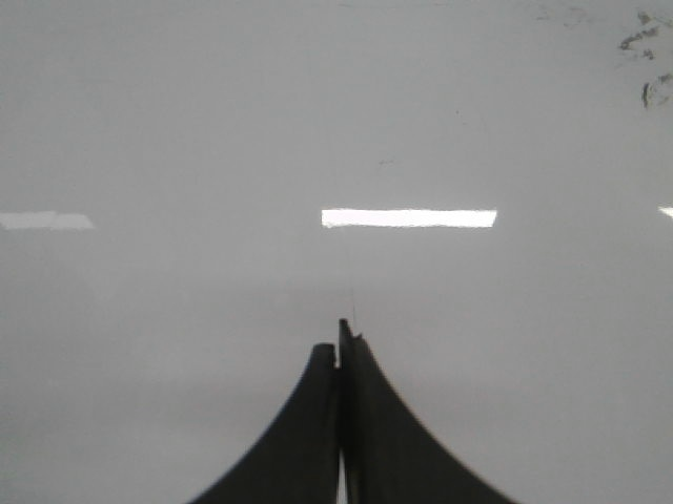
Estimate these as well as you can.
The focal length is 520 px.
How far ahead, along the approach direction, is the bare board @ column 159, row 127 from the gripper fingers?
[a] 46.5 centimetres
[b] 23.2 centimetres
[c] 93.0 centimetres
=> [b] 23.2 centimetres
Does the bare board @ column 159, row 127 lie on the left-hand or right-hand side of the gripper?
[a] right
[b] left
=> [b] left
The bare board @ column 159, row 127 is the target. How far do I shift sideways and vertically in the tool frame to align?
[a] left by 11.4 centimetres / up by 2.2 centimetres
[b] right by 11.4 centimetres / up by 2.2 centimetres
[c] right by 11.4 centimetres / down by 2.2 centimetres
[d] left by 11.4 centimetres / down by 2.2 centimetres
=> [a] left by 11.4 centimetres / up by 2.2 centimetres
